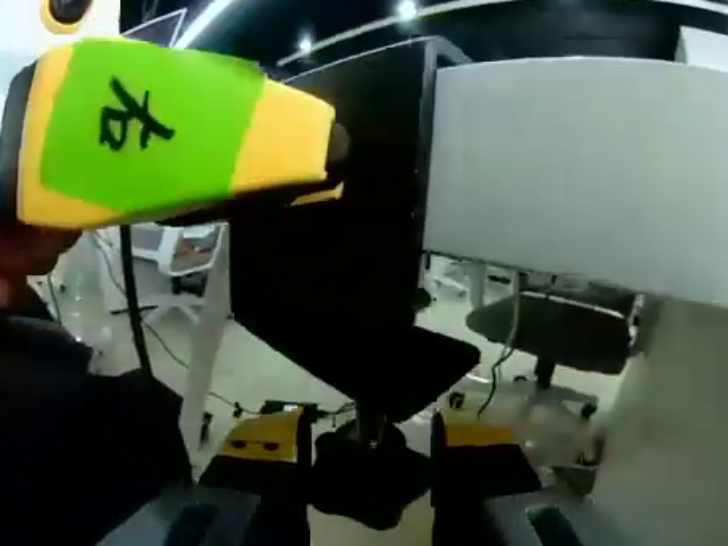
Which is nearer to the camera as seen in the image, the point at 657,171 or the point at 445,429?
the point at 657,171

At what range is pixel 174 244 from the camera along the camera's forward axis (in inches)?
48.60

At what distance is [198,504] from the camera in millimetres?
51

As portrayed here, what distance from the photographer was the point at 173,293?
1.49m

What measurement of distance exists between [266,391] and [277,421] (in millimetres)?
1149

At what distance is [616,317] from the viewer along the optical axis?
2.536 feet

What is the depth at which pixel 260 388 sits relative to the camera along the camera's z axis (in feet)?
3.72

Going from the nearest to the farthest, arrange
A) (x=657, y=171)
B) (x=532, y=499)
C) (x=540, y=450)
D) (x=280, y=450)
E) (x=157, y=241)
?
(x=657, y=171) → (x=532, y=499) → (x=280, y=450) → (x=540, y=450) → (x=157, y=241)

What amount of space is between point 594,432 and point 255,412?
1.15 metres

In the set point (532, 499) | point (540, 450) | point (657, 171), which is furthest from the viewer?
point (540, 450)

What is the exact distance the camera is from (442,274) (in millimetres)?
2242

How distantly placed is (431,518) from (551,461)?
430mm

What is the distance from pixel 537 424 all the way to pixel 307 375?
0.87m

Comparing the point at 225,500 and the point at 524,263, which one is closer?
the point at 524,263

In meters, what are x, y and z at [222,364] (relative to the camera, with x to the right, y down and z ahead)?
(-0.578, 0.381, 1.246)

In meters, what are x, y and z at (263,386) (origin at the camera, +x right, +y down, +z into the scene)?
(-0.371, 0.424, 1.148)

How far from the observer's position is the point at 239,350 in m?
1.39

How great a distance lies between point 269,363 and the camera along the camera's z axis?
1317mm

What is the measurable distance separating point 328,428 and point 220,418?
1.123ft

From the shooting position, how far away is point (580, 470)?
716mm

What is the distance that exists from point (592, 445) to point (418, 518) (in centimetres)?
63.7

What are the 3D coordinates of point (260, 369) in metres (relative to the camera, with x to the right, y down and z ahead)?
(-0.415, 0.390, 1.258)

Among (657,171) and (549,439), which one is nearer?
(657,171)
